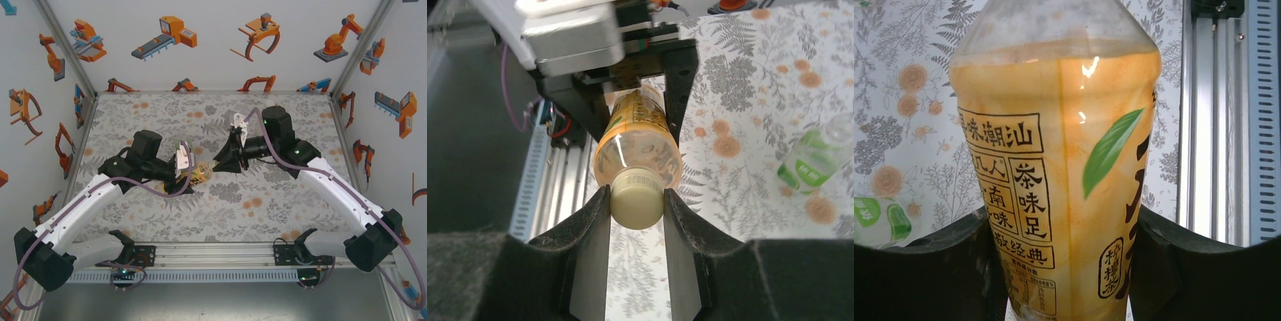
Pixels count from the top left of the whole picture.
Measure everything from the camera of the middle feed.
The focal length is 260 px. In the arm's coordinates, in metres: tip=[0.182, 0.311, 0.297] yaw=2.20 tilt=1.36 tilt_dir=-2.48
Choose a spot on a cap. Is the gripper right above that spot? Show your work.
Cap: at (636, 205)
Spot straight below the gripper: (638, 193)
Gap right in the picture ≈ 0.004 m
Gap up in the picture ≈ -0.018 m
Picture right, in the arm's axes = (cos(yaw), sin(yaw)) = (cos(2.20), sin(2.20)) = (-0.589, 0.808)
Picture up, in the arm's axes = (-sin(yaw), cos(yaw)) = (-0.808, -0.589)
Move = gap right × picture right + gap up × picture up = 0.004 × (-0.589, 0.808) + (-0.018) × (-0.808, -0.589) = (0.012, 0.014) m
New position = tip + move = (0.182, 0.311) + (0.012, 0.014) = (0.194, 0.325) m
Length of the move = √(0.012² + 0.014²) = 0.018 m
Lined up (within 0.02 m)? 0.018 < 0.02, so yes
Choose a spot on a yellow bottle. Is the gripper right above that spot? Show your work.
Yellow bottle: at (637, 143)
Spot straight below the gripper: (638, 193)
Gap right in the picture ≈ -0.002 m
Gap up in the picture ≈ 0.038 m
Picture right, in the arm's axes = (cos(yaw), sin(yaw)) = (cos(2.20), sin(2.20)) = (-0.589, 0.808)
Picture up, in the arm's axes = (-sin(yaw), cos(yaw)) = (-0.808, -0.589)
Move = gap right × picture right + gap up × picture up = -0.002 × (-0.589, 0.808) + 0.038 × (-0.808, -0.589) = (-0.030, -0.024) m
New position = tip + move = (0.182, 0.311) + (-0.030, -0.024) = (0.152, 0.287) m
Length of the move = √((-0.030)² + (-0.024)²) = 0.038 m
Lined up (within 0.02 m)? 0.038 ≥ 0.02, so no
